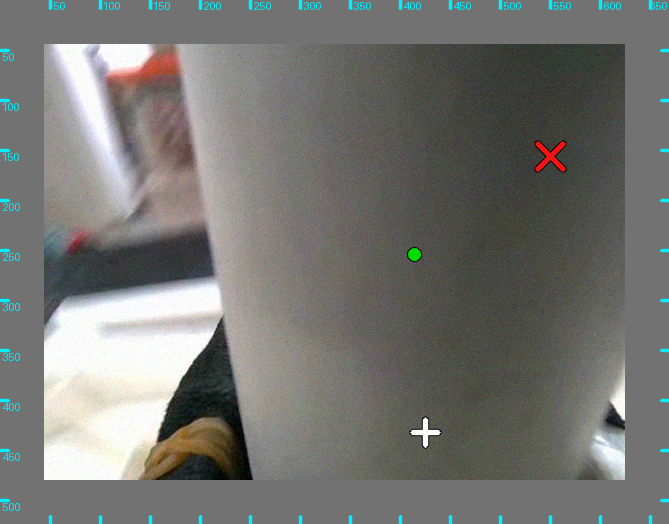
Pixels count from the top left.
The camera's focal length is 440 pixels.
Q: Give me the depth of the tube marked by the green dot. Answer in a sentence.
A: I'd say 1.8 inches.
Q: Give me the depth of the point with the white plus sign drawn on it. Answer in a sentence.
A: I'd say 2.2 inches.
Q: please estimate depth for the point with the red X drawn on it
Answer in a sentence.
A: That's 1.6 inches.
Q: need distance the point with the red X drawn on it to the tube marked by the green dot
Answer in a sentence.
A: My estimate is 0.6 inches.
